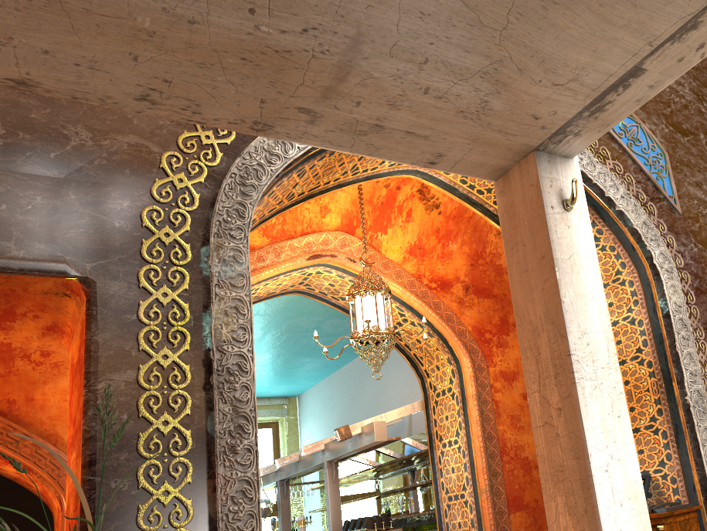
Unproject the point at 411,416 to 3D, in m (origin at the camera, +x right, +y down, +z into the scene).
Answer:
(0.95, 2.45, 10.57)

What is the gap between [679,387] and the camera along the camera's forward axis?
203 inches

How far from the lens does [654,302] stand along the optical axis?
5.50 meters

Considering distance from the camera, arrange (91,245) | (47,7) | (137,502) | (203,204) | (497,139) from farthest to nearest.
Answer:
(203,204)
(91,245)
(137,502)
(497,139)
(47,7)

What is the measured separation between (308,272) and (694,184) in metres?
4.53

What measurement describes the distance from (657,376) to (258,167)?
375 cm

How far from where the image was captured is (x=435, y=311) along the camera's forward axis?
835cm

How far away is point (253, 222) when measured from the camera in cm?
516

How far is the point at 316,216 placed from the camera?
7904 millimetres

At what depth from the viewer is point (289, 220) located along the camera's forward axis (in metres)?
7.80

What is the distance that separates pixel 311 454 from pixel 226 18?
363 inches

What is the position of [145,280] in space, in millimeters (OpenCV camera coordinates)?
(-1069, 89, 3801)

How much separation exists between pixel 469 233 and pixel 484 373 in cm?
189

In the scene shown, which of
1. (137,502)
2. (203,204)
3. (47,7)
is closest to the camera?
(47,7)

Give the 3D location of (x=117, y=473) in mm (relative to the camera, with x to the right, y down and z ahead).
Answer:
(-1087, 1000, 3380)

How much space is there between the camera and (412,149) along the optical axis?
224 cm

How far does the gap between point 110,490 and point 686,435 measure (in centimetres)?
425

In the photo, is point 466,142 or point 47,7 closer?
point 47,7

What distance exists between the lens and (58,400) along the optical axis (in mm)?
6422

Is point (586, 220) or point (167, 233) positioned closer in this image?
point (586, 220)

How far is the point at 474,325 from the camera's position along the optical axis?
8.54 m

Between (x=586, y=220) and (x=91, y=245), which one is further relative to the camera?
(x=91, y=245)

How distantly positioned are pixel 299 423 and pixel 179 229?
38.9ft
